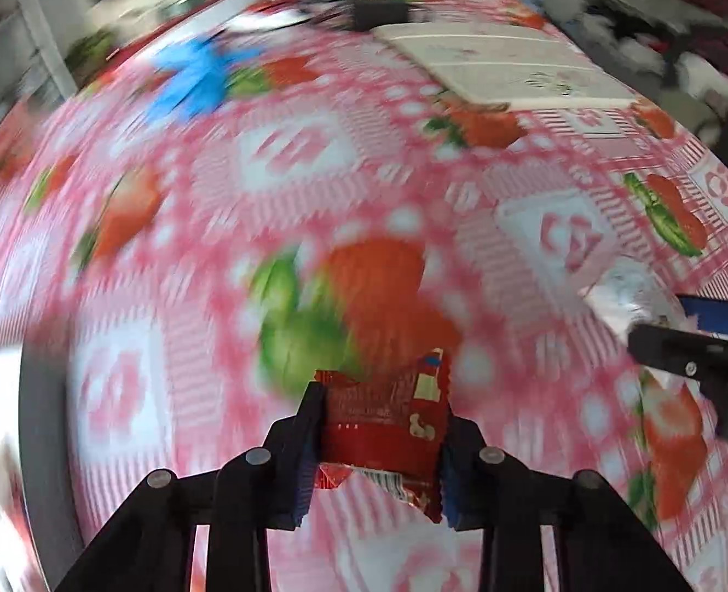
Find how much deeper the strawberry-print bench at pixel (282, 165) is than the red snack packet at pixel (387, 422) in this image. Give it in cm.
9.4 centimeters.
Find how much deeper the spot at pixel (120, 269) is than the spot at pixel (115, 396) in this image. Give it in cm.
3.3 centimeters.
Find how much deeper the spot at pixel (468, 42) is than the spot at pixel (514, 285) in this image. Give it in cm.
11.1 centimeters.
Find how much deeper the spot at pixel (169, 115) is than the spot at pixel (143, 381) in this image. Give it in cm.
9.8 centimeters.
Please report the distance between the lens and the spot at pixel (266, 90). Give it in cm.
23.2 centimeters.
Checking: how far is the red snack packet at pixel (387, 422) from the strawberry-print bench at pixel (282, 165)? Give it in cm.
15.8 centimeters.
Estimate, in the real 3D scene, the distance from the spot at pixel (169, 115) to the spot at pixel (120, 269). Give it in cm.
16.1 centimeters.
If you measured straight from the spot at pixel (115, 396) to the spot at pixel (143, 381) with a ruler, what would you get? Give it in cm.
2.0 centimeters.
